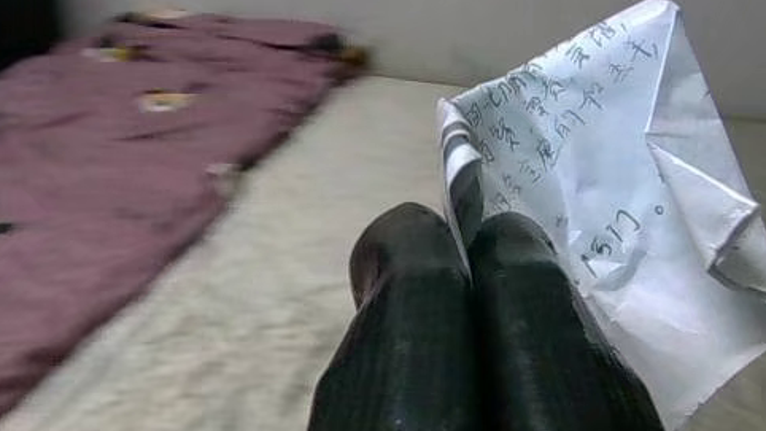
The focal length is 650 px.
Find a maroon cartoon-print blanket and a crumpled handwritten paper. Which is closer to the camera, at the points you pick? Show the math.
Maroon cartoon-print blanket: pixel (40, 175), depth ≈ 90.0 cm
Crumpled handwritten paper: pixel (620, 193), depth ≈ 12.5 cm
Compare the depths: 12.5 < 90.0
Closer to the camera: crumpled handwritten paper
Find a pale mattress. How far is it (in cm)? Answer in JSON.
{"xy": [183, 422], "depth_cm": 57.2}
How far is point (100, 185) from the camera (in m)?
0.88
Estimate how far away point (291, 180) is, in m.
0.96
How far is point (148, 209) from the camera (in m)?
0.83
